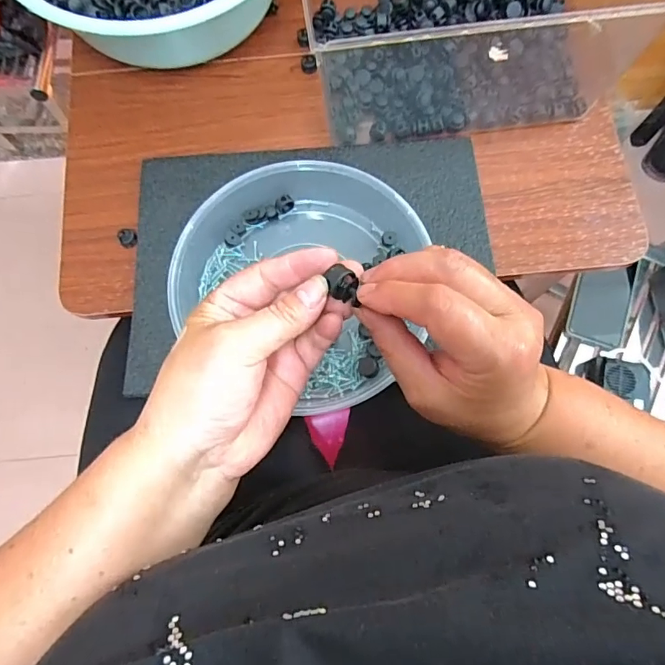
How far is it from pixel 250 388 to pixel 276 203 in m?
0.282

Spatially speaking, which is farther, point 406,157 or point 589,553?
point 406,157

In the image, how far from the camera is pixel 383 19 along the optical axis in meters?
0.525

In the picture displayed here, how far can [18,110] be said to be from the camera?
1216mm

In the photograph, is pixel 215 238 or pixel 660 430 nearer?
pixel 660 430

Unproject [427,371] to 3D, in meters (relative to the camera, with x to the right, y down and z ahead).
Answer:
(0.047, 0.020, 0.234)

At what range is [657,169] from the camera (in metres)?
1.186

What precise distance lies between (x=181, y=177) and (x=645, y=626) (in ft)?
1.627

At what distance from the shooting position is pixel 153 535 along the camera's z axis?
224 mm

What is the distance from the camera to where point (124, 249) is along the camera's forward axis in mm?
472

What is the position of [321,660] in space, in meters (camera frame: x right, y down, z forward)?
(-0.003, 0.091, 0.130)

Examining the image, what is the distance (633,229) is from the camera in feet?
1.532

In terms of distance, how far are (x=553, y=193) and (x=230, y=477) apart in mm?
432

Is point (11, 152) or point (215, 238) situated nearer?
point (215, 238)

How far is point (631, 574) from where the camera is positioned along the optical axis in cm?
14.4

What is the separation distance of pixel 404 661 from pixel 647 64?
1.486 m

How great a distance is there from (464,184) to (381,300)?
1.019 feet

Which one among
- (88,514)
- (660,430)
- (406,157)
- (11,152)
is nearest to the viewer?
(88,514)

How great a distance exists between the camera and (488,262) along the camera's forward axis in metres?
0.441

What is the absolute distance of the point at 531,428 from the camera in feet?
0.824

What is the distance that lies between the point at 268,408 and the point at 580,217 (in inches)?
15.50

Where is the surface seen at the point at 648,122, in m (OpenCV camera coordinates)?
(0.785, -0.521, 1.161)

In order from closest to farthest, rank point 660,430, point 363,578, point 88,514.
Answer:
point 363,578 < point 88,514 < point 660,430
